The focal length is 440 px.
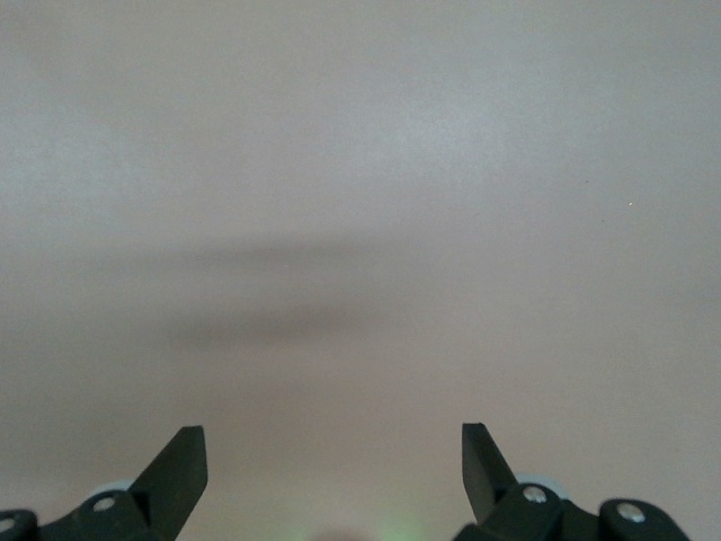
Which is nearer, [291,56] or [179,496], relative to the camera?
[179,496]

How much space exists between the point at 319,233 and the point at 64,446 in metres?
0.51

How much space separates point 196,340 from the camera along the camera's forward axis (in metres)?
0.62

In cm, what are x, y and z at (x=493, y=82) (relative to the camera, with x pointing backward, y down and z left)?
(-54.0, -23.6, -16.3)

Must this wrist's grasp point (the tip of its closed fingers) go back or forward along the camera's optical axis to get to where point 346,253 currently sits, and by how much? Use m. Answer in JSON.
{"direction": "forward", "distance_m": 0.427}

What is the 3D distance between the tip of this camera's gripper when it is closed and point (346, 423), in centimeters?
50.4

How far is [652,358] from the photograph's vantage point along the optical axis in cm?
60.8

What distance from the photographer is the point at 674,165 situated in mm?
554

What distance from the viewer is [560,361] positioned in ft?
2.01

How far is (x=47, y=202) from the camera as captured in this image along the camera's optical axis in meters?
0.59

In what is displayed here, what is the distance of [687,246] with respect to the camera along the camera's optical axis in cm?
57.4

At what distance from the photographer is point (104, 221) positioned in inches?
23.23

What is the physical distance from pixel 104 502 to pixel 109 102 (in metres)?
0.59

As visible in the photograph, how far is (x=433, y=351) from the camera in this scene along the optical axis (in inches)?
24.20

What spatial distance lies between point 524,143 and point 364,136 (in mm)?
204

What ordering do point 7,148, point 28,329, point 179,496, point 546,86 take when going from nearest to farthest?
point 179,496
point 546,86
point 7,148
point 28,329

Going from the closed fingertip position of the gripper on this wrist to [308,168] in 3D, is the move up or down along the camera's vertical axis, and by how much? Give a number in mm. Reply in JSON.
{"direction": "up", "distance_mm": 195}

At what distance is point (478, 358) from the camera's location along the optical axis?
24.22 inches

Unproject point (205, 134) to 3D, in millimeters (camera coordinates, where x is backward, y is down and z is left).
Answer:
(-564, -179, 205)

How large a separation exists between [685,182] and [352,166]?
1.415ft

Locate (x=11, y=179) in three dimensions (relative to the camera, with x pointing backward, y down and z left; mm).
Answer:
(-582, -125, 474)

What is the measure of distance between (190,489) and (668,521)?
5.16 inches

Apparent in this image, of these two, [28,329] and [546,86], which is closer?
[546,86]

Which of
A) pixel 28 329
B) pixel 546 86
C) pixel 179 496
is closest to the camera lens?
pixel 179 496

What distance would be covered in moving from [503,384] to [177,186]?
527mm

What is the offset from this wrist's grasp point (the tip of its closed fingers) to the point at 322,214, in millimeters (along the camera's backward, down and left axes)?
(-417, -136, 43)
